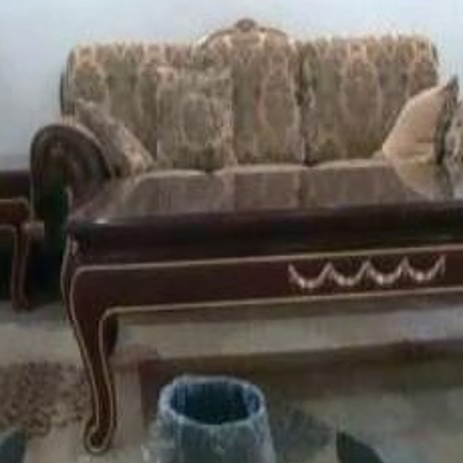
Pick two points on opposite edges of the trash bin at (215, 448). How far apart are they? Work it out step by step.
Real size: about 23.3 cm
Endpoints: (156, 448), (272, 448)
Size in the image = 272 - 156 = 116 px
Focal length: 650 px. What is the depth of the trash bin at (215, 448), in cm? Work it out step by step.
Distance = focal length * real size / size in the image = 650 * 23.3 / 116 = 130.6 cm
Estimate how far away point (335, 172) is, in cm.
249.6
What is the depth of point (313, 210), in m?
1.74
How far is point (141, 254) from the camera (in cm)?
174.5
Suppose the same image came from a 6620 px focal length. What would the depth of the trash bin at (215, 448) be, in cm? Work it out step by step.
Distance = focal length * real size / size in the image = 6620 * 23.3 / 116 = 1329.7 cm
